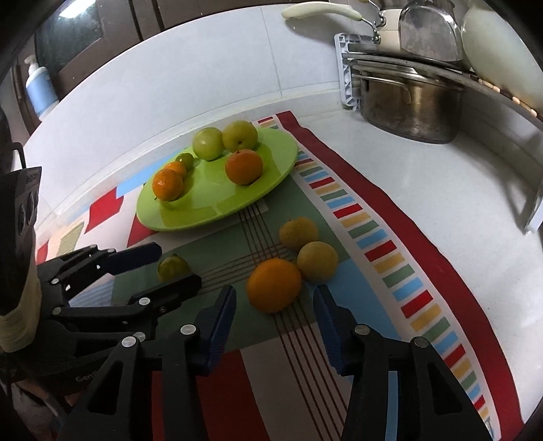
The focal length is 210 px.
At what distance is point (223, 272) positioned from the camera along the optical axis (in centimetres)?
16.0

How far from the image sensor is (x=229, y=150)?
10.54 inches

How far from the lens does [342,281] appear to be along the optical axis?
13.5 cm

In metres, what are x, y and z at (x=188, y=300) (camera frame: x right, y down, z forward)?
(-0.068, 0.052, 0.149)

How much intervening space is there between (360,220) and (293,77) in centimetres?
32.2

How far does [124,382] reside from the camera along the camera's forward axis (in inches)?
1.60

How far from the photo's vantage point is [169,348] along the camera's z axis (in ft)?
0.201

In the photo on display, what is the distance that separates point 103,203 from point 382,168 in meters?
0.466

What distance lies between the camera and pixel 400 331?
10.2 cm

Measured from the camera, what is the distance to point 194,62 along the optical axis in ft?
0.796

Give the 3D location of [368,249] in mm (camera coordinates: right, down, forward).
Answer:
(71, 12, 147)

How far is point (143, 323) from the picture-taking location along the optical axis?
0.293 feet

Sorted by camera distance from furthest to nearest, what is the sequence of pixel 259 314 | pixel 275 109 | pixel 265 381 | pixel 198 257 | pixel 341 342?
pixel 275 109, pixel 198 257, pixel 259 314, pixel 265 381, pixel 341 342

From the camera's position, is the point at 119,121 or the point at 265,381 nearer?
the point at 265,381

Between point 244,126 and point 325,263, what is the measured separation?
0.217m

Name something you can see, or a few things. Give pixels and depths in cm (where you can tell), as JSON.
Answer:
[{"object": "soap bottle", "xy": [39, 92]}, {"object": "colourful striped mat", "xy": [373, 244], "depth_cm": 14.8}, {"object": "small green tomato-like fruit", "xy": [173, 268], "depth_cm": 14.4}, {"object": "green plate", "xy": [272, 183], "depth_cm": 19.0}]

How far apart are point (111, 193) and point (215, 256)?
0.316 meters

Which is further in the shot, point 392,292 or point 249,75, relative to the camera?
point 249,75
